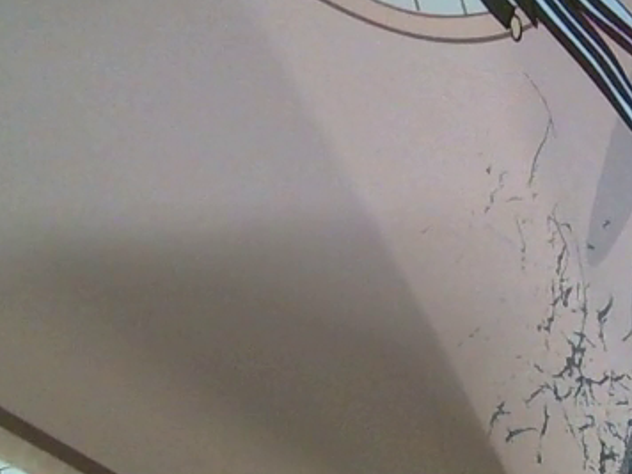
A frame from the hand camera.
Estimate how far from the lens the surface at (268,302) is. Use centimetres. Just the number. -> 7.8
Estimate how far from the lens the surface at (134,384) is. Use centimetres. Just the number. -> 6.9
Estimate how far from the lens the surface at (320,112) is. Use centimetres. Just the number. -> 8.6
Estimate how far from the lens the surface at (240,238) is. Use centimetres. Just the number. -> 7.8
